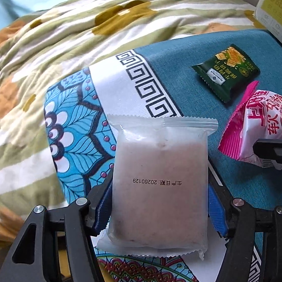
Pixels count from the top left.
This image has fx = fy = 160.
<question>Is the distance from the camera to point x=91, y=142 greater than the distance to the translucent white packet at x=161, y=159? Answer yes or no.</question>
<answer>yes</answer>
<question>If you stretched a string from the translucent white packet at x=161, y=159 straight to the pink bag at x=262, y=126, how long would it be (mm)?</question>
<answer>77 mm</answer>
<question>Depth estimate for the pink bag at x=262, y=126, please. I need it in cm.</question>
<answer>8.6 cm</answer>
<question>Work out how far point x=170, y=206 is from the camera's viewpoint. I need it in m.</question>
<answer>0.088 m</answer>
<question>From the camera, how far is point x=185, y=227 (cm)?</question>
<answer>8.5 cm</answer>
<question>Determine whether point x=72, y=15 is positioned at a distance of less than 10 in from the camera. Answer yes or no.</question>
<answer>no</answer>
